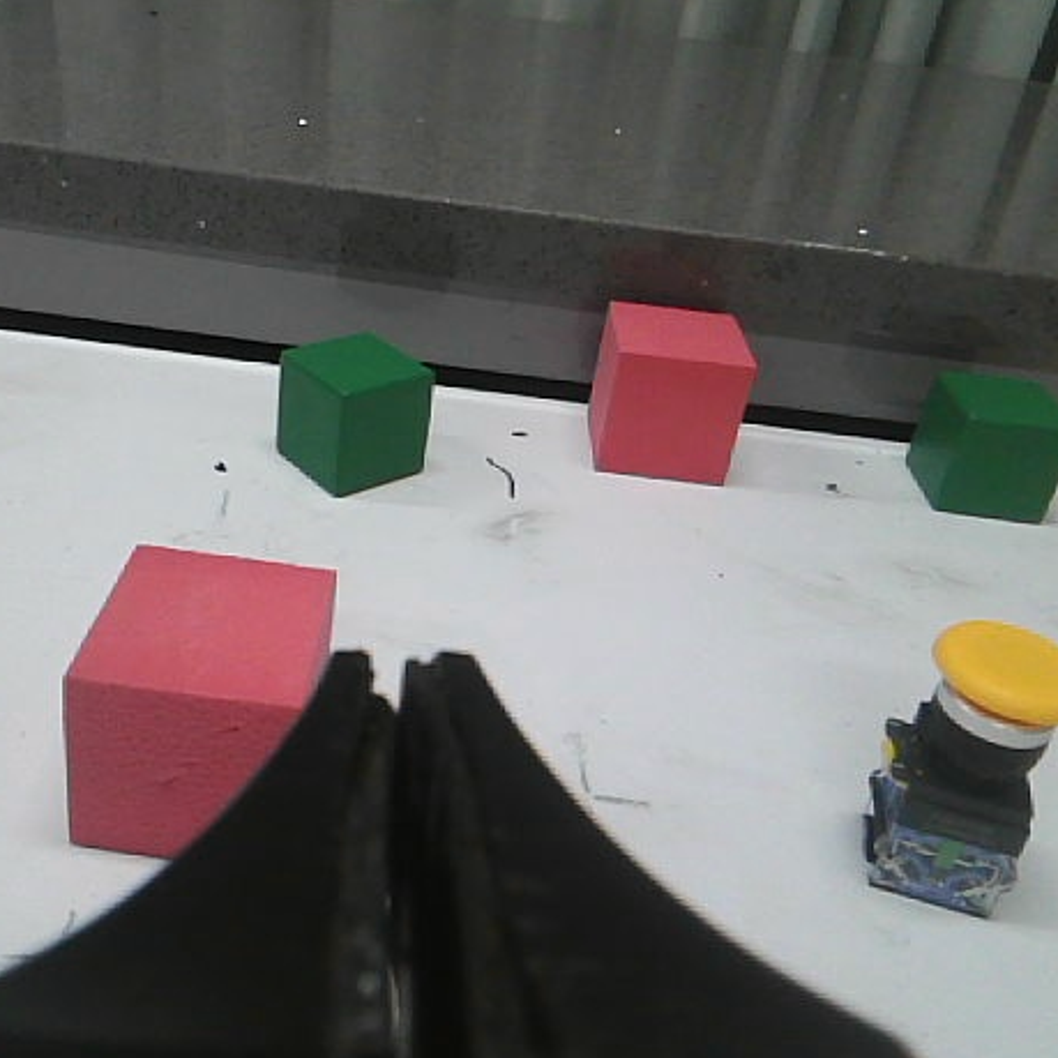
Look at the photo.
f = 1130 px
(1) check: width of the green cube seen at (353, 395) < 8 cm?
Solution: yes
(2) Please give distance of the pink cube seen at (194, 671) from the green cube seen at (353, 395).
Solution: About 19.2 cm apart.
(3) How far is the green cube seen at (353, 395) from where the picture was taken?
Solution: Maybe 45.0 cm.
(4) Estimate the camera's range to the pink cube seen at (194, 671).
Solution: I'd say 27.9 cm.
